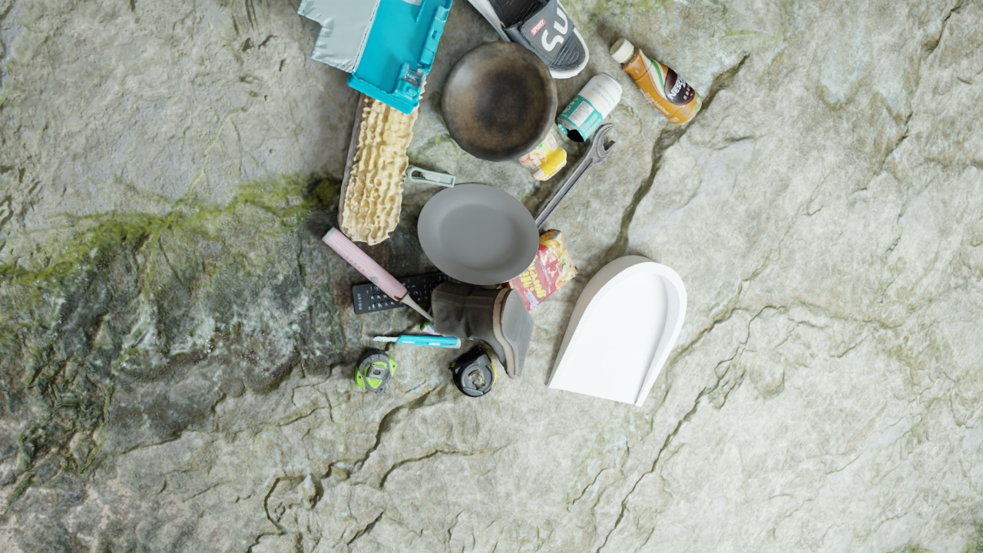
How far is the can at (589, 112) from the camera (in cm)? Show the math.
Edge pixels: (615, 79), (566, 135)
True size parallel to the image plane: about 11.3 cm
Size in the image = sqrt((615 - 566)^2 + (135 - 79)^2) = 74 px
Focal length: about 700 px
Depth = focal length * true size / size in the image = 700 * 11.3 / 74 = 106.9 cm
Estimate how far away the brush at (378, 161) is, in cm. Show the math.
Edge pixels: (387, 105), (362, 242)
True size parallel to the image plane: about 19.5 cm
Size in the image = sqrt((387 - 362)^2 + (242 - 105)^2) = 139 px
Depth = focal length * true size / size in the image = 700 * 19.5 / 139 = 98.2 cm
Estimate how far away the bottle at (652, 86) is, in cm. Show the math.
Edge pixels: (617, 41), (693, 117)
True size parallel to the image plane: about 16.7 cm
Size in the image = sqrt((693 - 617)^2 + (117 - 41)^2) = 107 px
Depth = focal length * true size / size in the image = 700 * 16.7 / 107 = 109.3 cm
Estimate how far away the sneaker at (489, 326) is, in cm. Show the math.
Edge pixels: (433, 289), (528, 349)
True size parallel to the image plane: about 16.8 cm
Size in the image = sqrt((528 - 433)^2 + (349 - 289)^2) = 112 px
Depth = focal length * true size / size in the image = 700 * 16.8 / 112 = 105.0 cm
